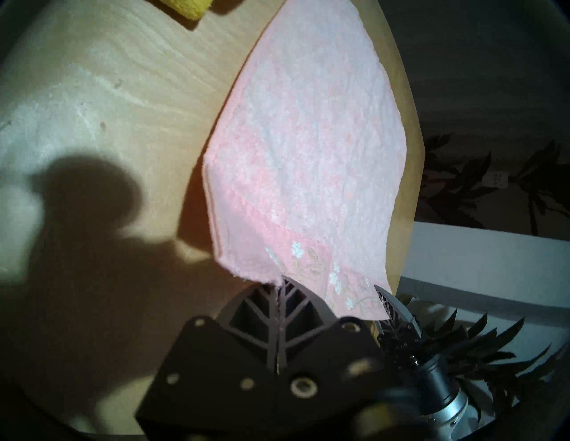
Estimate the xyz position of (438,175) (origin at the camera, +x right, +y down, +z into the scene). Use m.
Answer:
(0.800, -0.224, 1.022)

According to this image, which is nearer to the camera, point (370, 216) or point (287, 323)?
point (287, 323)

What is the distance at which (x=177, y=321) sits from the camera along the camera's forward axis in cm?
12.2

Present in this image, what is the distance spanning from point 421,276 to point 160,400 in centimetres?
83.6

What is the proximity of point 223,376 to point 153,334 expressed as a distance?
85 mm

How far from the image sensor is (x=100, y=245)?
89mm

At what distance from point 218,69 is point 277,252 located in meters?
0.13

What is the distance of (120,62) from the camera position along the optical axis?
83 mm

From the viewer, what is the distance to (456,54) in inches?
25.62

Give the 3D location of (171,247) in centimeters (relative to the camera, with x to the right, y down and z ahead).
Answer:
(-6.0, 1.5, 11.5)

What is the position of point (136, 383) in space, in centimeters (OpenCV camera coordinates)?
(-8.5, 9.6, 10.4)

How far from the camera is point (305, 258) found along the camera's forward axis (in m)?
0.20

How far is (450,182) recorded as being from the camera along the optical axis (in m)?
0.97

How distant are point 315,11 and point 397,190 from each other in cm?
31.7

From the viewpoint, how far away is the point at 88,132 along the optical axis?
0.08 metres

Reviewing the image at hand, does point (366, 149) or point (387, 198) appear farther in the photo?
point (387, 198)

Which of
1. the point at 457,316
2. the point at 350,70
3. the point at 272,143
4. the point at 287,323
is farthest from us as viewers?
the point at 457,316

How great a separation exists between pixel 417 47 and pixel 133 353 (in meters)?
1.16

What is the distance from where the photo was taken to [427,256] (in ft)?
2.28

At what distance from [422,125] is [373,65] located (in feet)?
3.47

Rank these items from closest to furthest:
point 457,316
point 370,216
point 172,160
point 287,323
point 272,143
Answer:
point 287,323 < point 172,160 < point 272,143 < point 370,216 < point 457,316

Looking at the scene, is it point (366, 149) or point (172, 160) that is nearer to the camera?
point (172, 160)

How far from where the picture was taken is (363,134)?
26.0 centimetres
